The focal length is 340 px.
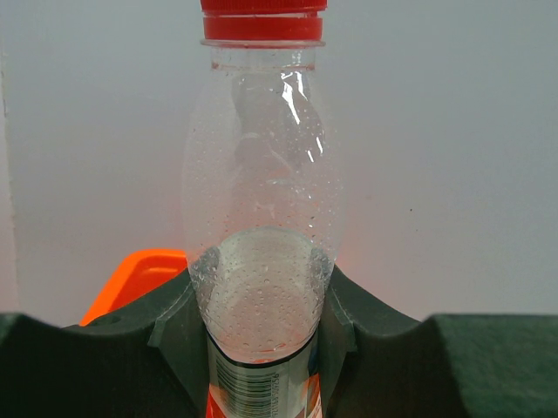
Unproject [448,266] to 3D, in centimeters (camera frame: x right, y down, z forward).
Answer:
(23.5, 7.6, 47.9)

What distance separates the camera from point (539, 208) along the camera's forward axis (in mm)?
444

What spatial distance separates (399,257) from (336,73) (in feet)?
0.863

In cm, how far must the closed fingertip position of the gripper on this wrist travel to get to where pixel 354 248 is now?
35.6

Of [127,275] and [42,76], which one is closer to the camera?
[127,275]

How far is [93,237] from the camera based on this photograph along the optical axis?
1.657ft

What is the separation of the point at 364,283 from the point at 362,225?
3.50 inches

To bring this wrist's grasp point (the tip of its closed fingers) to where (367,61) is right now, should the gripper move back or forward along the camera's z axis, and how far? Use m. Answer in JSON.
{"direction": "forward", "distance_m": 0.260}

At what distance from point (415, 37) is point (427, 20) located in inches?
0.86

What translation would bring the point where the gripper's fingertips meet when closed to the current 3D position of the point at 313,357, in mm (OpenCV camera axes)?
(17, 26, -43)

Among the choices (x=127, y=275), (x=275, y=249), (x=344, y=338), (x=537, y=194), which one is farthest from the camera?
(x=537, y=194)

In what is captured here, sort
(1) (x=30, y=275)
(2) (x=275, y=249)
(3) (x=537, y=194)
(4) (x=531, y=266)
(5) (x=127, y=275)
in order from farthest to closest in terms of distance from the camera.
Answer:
(1) (x=30, y=275)
(4) (x=531, y=266)
(3) (x=537, y=194)
(5) (x=127, y=275)
(2) (x=275, y=249)

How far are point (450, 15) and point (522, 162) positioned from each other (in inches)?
7.98

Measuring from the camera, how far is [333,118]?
1.428ft

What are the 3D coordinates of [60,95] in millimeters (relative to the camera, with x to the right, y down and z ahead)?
(-289, -154, 441)

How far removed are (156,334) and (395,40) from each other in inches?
17.06

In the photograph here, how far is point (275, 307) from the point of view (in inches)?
3.61

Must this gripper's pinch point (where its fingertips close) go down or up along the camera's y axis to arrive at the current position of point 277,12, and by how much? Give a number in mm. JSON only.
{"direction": "up", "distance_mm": 60}

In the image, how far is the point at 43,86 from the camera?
43.9 cm

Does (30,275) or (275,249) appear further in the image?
(30,275)

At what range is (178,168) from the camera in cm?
46.5

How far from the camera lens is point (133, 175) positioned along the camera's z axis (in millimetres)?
472

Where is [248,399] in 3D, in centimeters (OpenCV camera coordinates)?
(-1.0, 5.4, 9.8)

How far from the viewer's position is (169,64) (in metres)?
0.420

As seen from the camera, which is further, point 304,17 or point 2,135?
point 2,135

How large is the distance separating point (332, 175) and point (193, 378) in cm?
38.4

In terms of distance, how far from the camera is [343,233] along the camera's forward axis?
0.481 meters
